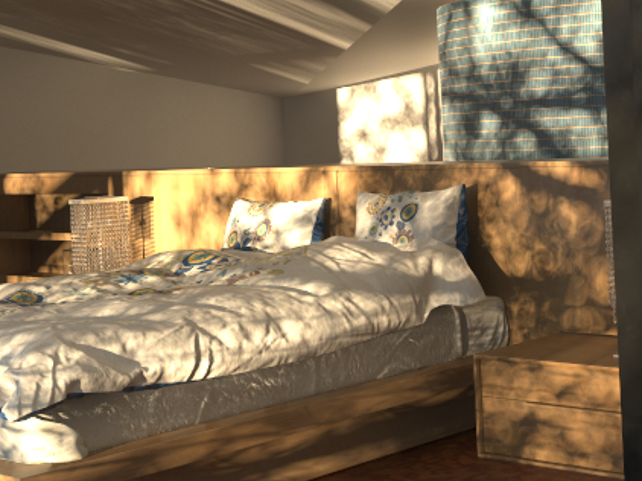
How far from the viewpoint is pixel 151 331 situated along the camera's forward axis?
412 cm

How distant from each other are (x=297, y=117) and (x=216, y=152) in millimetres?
800

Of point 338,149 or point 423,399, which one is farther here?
point 338,149

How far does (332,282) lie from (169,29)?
14.6 ft

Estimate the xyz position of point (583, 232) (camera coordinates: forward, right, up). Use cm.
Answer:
(488, 96, 2)

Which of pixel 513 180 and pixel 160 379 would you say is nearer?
pixel 160 379

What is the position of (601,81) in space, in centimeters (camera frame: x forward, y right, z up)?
(577, 122, 69)

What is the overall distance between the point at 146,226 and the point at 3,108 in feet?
11.7

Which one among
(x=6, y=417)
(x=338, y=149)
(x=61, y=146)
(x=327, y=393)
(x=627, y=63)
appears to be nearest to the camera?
(x=627, y=63)

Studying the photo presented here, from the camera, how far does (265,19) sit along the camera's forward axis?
815cm

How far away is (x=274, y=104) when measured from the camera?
38.3ft

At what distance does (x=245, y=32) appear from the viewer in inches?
341

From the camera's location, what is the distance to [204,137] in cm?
1120

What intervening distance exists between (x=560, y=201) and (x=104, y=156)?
6186mm

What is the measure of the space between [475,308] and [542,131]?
4.11 ft

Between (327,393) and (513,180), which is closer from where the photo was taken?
(327,393)

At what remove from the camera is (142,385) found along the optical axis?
4.01 metres

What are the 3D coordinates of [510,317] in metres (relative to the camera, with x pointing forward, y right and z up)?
(5.18, 0.72, -0.30)

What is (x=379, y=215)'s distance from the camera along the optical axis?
5334mm

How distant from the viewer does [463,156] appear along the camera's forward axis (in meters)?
6.51

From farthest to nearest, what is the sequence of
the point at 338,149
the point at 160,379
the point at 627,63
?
1. the point at 338,149
2. the point at 160,379
3. the point at 627,63

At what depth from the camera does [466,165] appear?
5.27 meters

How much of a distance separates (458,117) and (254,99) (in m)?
5.19
